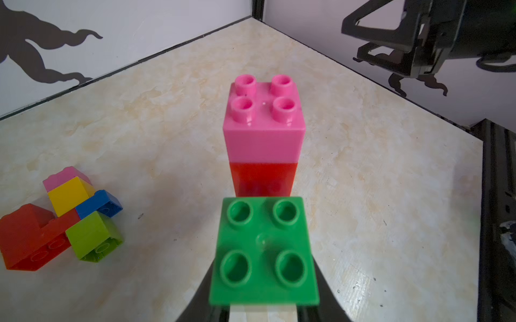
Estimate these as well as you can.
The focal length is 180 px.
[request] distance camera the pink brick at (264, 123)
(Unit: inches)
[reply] Depth: 2.7 in.
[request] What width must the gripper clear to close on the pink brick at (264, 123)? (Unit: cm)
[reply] Around 3.1 cm, I'd say.
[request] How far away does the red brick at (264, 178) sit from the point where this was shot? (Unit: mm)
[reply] 88 mm or so.
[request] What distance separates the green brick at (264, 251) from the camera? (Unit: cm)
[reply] Around 6.0 cm.
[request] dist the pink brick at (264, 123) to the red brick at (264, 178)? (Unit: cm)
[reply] 2.9 cm or so.
